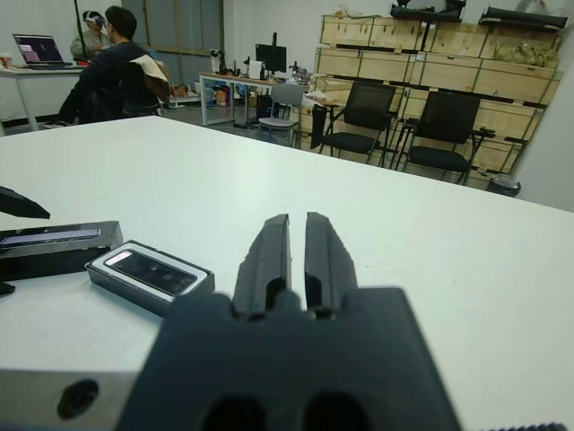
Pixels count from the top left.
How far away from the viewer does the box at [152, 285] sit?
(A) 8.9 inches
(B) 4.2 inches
A
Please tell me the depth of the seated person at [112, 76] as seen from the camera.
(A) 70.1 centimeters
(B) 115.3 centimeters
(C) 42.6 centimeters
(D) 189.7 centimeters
D
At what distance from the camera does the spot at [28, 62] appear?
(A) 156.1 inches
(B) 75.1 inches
B
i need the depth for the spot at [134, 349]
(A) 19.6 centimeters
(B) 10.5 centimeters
A
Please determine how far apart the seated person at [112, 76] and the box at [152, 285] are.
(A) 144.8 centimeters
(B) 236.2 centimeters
B
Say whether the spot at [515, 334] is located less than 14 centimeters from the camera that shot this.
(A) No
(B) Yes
A
